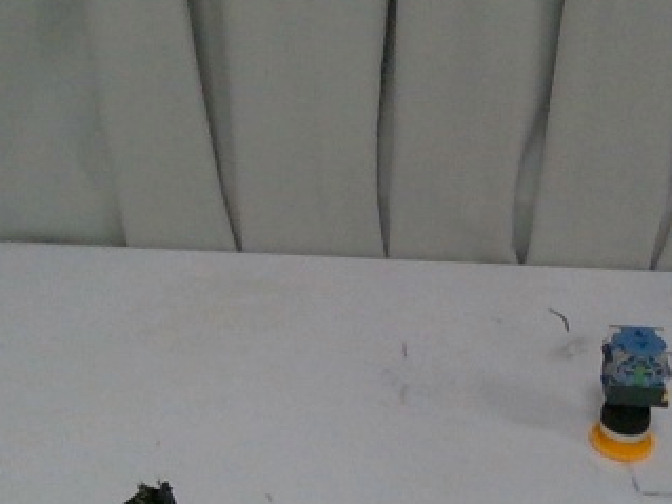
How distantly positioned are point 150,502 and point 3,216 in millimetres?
702

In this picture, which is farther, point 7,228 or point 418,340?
point 7,228

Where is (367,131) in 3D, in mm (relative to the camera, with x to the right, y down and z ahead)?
(25, -90, 644)

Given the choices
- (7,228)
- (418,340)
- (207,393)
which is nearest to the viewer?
(207,393)

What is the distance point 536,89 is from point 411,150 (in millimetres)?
104

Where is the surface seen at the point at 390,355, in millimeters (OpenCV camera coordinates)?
(39, 73, 589)

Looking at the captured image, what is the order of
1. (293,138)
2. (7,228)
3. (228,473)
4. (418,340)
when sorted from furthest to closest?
(7,228) > (293,138) > (418,340) > (228,473)

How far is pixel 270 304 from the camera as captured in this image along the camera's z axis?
0.66 meters

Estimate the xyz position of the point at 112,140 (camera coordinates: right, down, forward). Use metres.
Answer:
(-0.169, -0.084, 0.676)

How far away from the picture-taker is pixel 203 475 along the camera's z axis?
489mm

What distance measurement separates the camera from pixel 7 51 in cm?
65.9

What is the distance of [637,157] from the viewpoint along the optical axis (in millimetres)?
623

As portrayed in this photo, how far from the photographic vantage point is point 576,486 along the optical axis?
0.47 meters

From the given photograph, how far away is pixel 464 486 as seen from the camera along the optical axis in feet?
1.54

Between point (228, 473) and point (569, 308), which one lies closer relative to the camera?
point (228, 473)

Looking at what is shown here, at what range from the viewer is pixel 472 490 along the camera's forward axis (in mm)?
466

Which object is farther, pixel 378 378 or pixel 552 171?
pixel 552 171

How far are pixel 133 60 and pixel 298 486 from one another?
0.33m

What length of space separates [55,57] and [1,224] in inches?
6.68

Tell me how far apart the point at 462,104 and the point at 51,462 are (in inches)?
14.43

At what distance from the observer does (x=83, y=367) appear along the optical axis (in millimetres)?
589

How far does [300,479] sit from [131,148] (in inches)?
12.50

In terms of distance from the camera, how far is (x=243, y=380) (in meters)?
0.57
